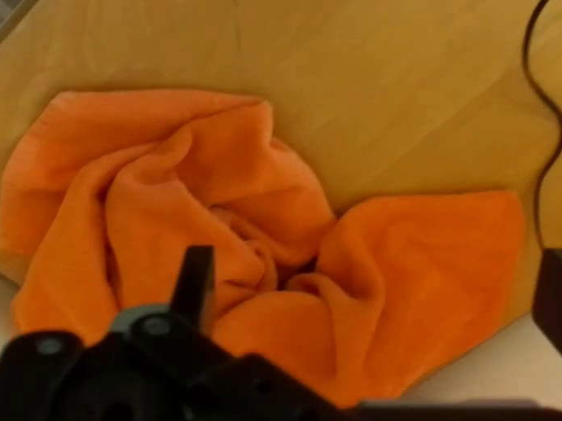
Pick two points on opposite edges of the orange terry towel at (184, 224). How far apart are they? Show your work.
True span: about 41.8 cm
Endpoints: (3, 182), (506, 300)
Span in the image = sqrt((506 - 3)^2 + (300 - 182)^2) = 517 px
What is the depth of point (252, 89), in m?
0.436
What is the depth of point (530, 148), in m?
0.469
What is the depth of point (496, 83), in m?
0.442
